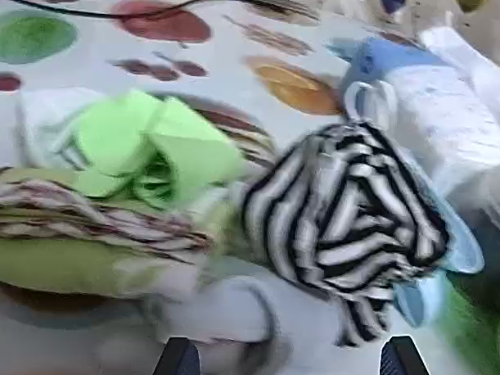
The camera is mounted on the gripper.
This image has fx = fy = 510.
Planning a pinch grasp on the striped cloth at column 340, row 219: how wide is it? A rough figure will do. About 7 centimeters.
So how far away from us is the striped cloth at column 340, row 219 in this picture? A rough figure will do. About 18 centimeters.
